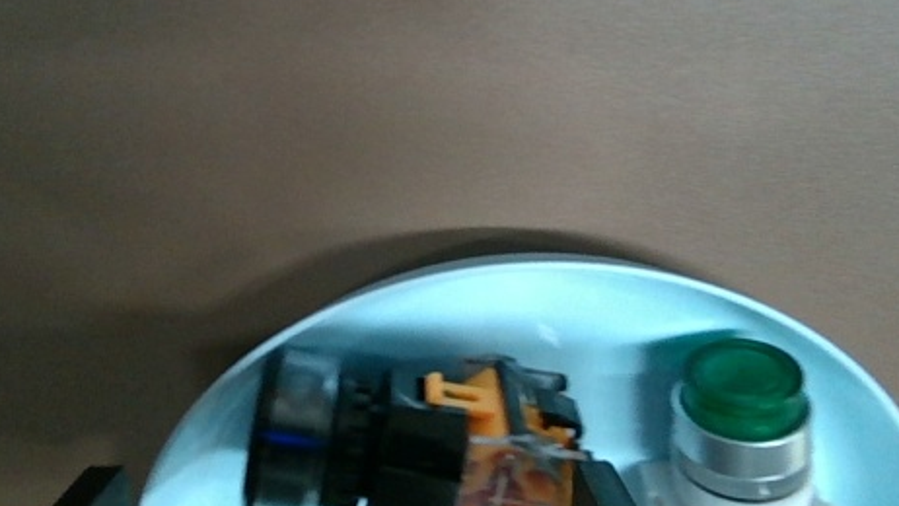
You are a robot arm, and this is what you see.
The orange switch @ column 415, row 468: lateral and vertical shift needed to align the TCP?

Right 1.3 centimeters and up 1.5 centimeters

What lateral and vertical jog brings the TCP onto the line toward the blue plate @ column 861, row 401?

Right 10.4 centimeters and up 2.1 centimeters

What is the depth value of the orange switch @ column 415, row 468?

About 13.6 centimeters

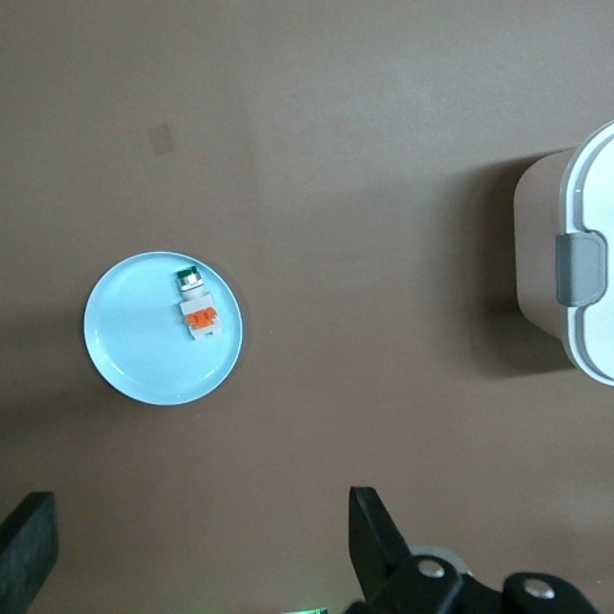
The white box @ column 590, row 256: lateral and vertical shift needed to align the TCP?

Right 31.0 centimeters and up 8.7 centimeters

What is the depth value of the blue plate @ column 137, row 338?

About 59.0 centimeters

